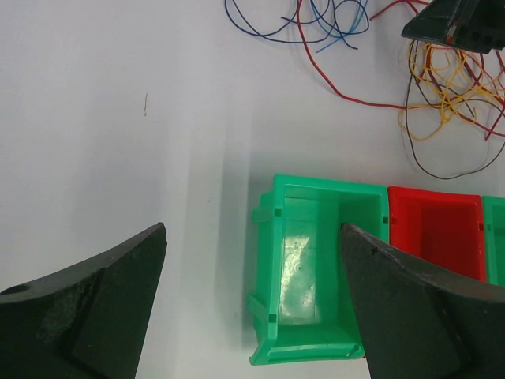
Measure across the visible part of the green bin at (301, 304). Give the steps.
Actual size ≈ 17.7 cm
Edge pixels: (313, 360), (323, 179)
Size in the image = √((323 − 313)² + (360 − 179)²) = 181 px
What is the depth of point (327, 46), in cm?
39.8
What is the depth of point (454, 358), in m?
0.07
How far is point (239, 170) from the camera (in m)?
0.35
